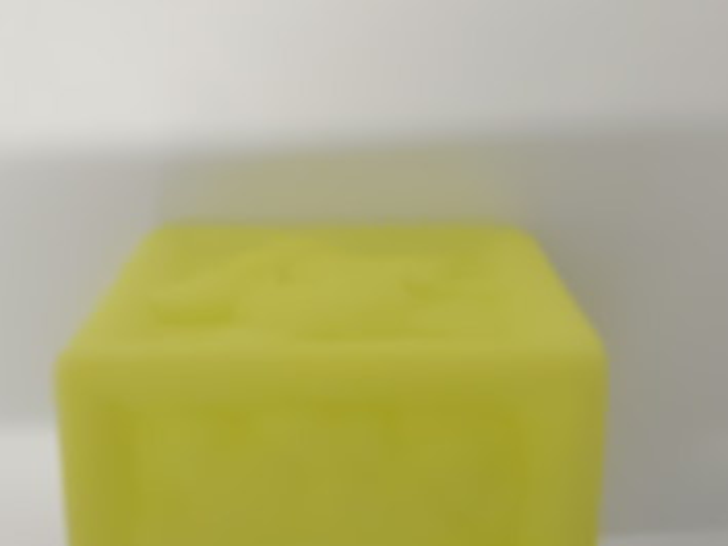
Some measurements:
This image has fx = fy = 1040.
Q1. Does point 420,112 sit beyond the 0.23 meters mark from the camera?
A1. No.

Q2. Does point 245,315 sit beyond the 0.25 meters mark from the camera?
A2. No.

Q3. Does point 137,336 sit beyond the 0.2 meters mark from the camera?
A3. No.

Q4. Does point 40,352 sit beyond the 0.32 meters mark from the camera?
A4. No.

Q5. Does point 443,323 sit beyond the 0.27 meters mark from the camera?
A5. No.

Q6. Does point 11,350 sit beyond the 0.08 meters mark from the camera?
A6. Yes.

